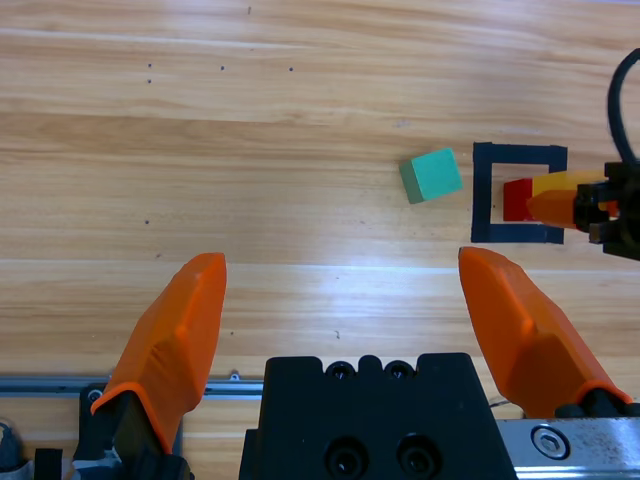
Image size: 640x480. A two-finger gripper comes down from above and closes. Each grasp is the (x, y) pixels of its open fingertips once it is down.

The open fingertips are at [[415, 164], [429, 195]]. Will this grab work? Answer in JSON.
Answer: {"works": false, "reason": "too_narrow"}

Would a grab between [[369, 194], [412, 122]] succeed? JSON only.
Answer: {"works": false, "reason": "slips"}

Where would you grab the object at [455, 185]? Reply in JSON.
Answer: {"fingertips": [[411, 152], [437, 205]]}

